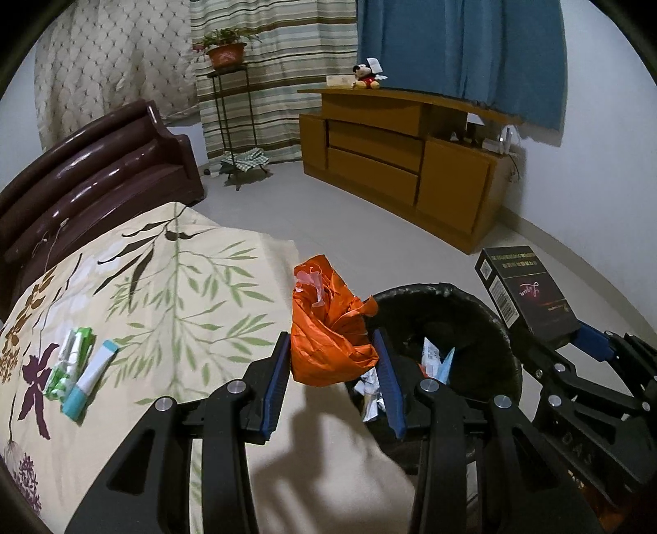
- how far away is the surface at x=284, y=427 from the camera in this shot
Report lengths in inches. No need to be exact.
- approx. 5in
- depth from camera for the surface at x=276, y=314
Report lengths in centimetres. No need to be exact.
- approx. 18cm
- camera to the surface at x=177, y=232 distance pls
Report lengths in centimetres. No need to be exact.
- approx. 31cm
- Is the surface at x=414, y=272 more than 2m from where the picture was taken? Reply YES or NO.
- NO
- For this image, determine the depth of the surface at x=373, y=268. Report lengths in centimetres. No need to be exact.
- approx. 108cm
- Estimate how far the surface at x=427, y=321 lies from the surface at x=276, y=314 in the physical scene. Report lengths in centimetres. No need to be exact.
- approx. 26cm
